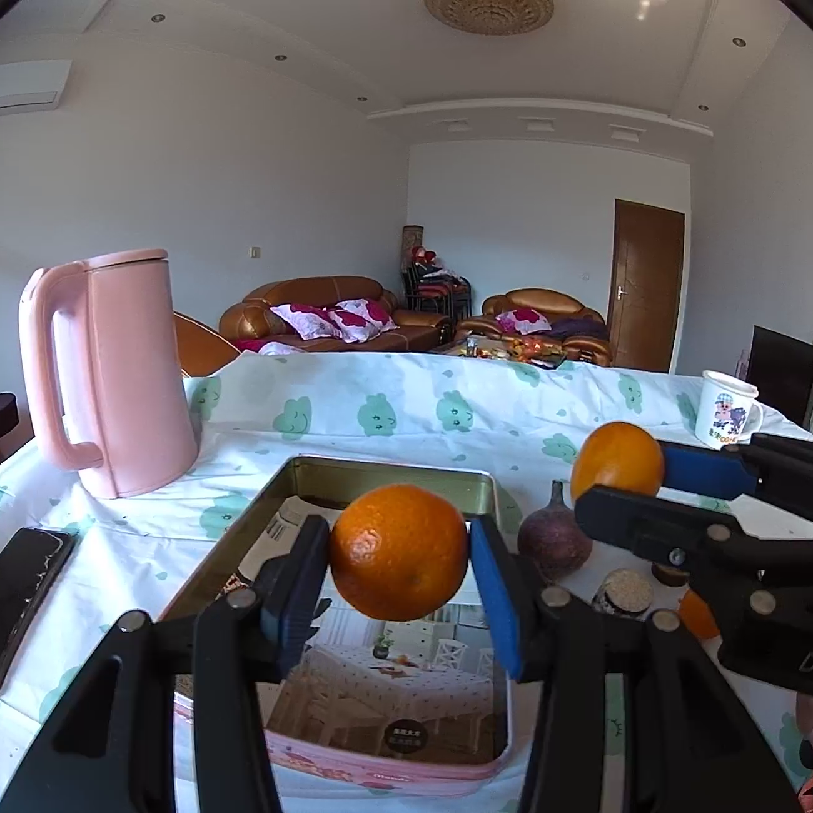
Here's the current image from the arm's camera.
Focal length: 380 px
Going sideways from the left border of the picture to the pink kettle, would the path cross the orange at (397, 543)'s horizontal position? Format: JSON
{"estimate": "no"}

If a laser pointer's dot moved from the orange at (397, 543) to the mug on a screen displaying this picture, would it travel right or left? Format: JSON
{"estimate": "right"}

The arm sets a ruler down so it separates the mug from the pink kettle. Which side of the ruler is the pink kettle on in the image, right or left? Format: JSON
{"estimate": "left"}

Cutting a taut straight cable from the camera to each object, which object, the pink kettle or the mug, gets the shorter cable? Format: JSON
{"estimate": "the pink kettle"}

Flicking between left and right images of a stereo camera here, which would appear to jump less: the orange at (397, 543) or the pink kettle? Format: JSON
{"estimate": "the pink kettle"}

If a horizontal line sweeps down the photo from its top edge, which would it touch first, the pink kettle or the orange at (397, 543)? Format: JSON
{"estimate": "the pink kettle"}

